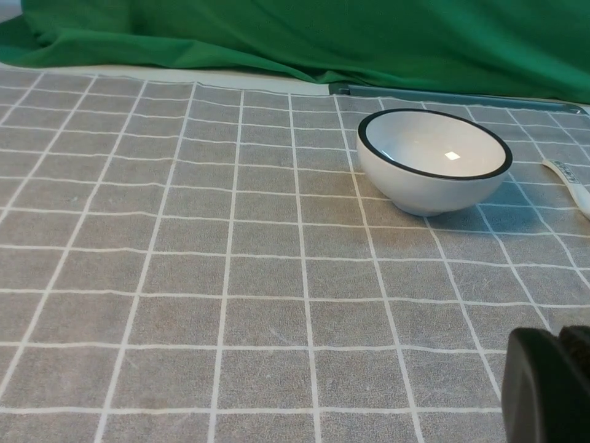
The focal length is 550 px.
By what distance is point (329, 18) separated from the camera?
0.597m

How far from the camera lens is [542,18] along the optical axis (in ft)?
1.962

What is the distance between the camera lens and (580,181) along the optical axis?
0.479 meters

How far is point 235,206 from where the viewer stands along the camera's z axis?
401 millimetres

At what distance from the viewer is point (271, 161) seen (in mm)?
460

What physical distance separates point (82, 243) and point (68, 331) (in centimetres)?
7.5

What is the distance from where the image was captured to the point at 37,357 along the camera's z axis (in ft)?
0.911

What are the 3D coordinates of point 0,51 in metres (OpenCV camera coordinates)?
(-0.294, -0.170, 0.583)

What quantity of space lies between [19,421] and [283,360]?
119 millimetres

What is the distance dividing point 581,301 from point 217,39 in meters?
0.444

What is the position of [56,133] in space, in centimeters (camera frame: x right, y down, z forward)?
(-19.0, -7.1, 46.4)

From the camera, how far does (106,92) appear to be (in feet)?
1.756

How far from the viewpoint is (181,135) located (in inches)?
19.02

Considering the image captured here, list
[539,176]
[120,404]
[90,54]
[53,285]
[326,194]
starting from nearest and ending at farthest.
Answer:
[120,404] < [53,285] < [326,194] < [539,176] < [90,54]

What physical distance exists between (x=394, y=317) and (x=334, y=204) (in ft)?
0.396

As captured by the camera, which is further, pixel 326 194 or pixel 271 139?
pixel 271 139

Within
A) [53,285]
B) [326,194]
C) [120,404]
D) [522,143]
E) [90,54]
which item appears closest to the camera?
[120,404]

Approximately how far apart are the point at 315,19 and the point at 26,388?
1.533 ft

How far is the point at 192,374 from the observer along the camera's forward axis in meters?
0.276

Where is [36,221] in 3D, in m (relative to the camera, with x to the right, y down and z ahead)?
(-0.163, 0.000, 0.367)

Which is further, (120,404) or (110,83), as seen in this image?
(110,83)

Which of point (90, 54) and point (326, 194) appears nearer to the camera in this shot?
point (326, 194)

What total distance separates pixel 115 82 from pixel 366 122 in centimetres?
27.1
